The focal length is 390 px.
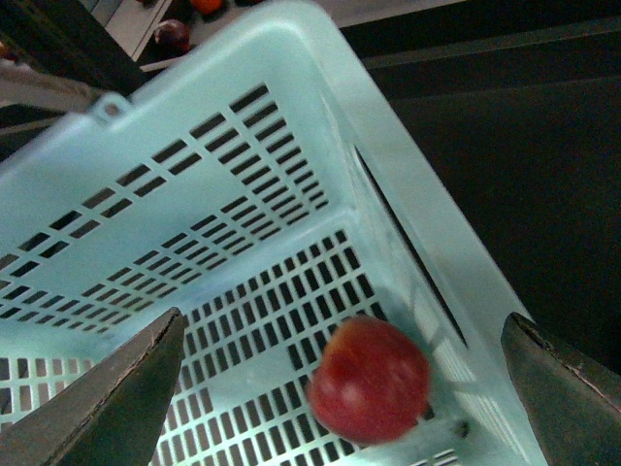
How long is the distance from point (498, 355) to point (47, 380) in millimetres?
344

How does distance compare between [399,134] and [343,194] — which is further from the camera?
[343,194]

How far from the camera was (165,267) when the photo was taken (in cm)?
32.5

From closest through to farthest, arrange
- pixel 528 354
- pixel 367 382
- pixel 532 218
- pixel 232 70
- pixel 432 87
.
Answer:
1. pixel 528 354
2. pixel 232 70
3. pixel 367 382
4. pixel 532 218
5. pixel 432 87

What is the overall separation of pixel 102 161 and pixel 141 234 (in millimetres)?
73

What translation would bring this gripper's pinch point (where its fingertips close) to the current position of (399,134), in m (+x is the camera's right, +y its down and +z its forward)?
(0.026, -0.062, 0.048)

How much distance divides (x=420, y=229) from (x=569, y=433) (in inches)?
2.79

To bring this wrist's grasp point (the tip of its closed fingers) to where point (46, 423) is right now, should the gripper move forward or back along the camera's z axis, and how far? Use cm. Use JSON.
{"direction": "back", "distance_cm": 3.9}

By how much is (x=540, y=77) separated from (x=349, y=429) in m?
0.530

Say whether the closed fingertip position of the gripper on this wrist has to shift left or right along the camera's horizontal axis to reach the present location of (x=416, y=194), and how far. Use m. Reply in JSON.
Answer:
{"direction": "right", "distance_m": 0.030}

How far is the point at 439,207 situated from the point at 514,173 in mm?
418

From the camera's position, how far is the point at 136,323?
36.9 cm

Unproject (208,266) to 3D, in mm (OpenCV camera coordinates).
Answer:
(-94, 26, 353)

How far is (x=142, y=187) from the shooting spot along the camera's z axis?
0.246 metres

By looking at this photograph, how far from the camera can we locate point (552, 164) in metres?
0.472

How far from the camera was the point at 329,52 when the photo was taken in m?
0.174

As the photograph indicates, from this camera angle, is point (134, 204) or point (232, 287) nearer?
point (134, 204)

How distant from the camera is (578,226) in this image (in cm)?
42.5

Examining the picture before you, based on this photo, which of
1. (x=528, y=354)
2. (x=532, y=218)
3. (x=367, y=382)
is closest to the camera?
(x=528, y=354)

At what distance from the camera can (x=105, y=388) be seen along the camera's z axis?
0.226 ft

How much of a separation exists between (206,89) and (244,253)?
6.90 inches

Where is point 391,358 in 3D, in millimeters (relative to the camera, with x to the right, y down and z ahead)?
(51, 77, 245)

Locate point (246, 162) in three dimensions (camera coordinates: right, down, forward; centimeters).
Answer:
(-4.4, -5.1, 26.4)

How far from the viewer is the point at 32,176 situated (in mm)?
210

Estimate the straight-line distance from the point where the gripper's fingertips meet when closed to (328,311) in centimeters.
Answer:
23.5

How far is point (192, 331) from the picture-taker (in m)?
0.360

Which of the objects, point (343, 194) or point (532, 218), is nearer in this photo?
point (343, 194)
